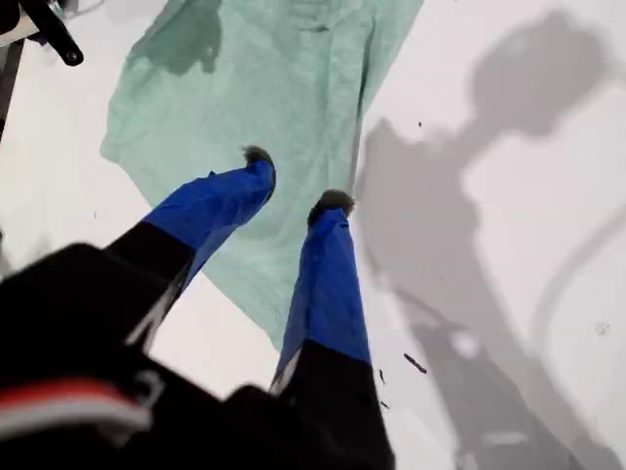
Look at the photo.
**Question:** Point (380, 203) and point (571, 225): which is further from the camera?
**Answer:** point (380, 203)

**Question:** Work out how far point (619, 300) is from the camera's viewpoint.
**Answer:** approx. 23.1 cm

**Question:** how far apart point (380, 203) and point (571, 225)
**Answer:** approx. 10.4 cm

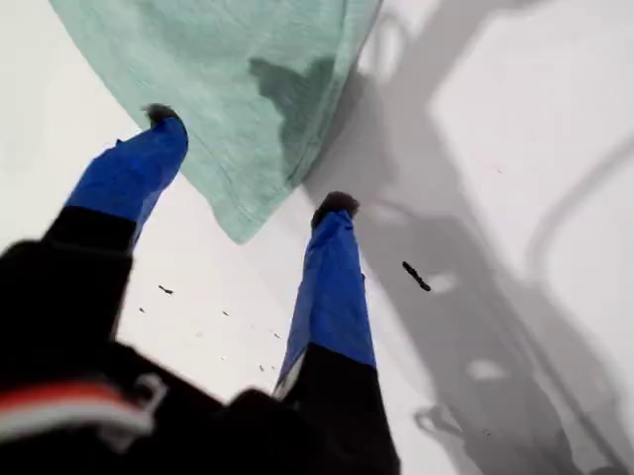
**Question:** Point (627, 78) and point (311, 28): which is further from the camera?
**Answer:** point (311, 28)

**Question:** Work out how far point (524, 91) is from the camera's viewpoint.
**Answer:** approx. 15.8 cm

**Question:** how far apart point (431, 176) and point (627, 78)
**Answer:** approx. 6.7 cm

